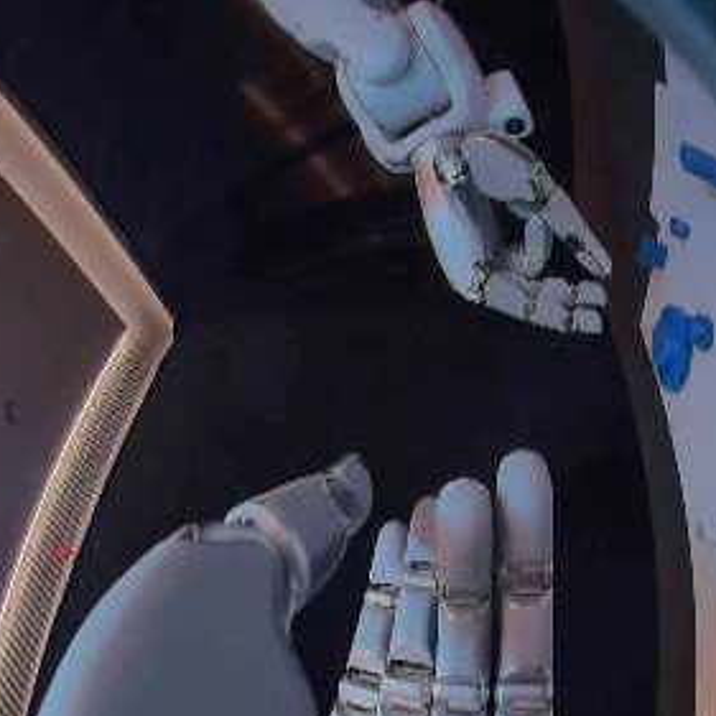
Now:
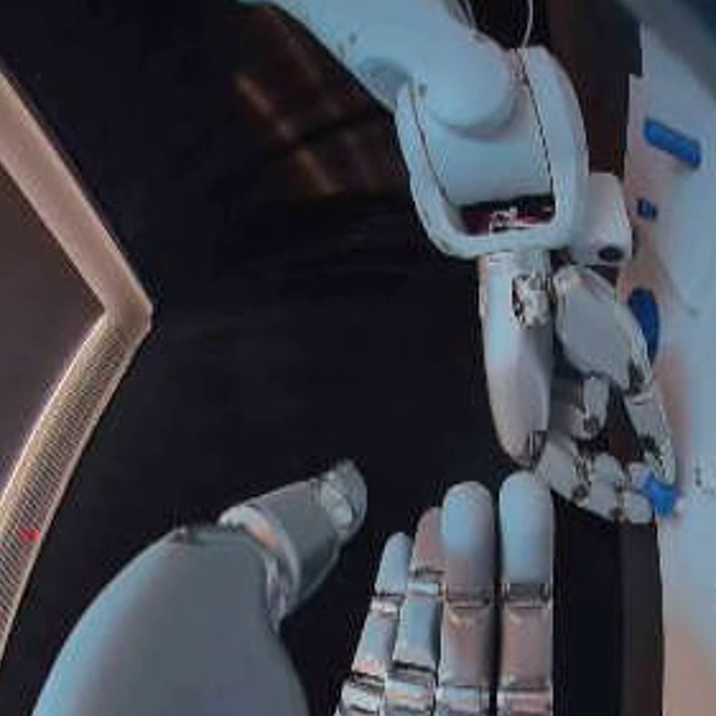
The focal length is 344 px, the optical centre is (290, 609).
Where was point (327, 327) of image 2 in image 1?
[349, 333]
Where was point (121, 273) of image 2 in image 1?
[140, 290]
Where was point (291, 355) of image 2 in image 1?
[315, 364]
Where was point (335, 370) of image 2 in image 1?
[359, 378]
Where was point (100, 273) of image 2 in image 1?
[119, 292]
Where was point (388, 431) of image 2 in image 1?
[416, 438]
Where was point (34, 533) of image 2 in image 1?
[67, 551]
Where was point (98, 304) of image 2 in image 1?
[119, 322]
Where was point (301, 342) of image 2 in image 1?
[325, 350]
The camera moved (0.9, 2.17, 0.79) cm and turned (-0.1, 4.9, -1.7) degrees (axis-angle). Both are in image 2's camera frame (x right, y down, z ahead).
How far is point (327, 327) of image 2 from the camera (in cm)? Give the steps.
Same point in image 1: (349, 333)
Lens distortion: too large to triangulate
Depth ~ 92.3 cm
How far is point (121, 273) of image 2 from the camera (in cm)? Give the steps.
Same point in image 1: (140, 290)
Lens distortion: too large to triangulate
Depth ~ 140.8 cm
